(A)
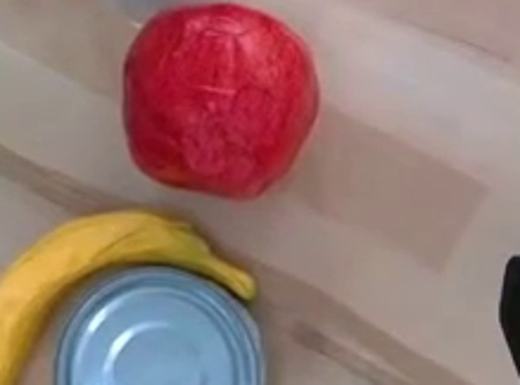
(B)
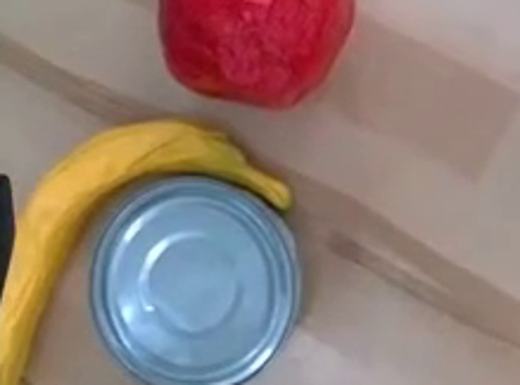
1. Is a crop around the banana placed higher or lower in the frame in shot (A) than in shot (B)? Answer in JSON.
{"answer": "lower"}
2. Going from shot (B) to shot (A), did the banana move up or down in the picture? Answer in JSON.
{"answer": "down"}
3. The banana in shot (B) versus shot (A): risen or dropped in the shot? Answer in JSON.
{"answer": "risen"}
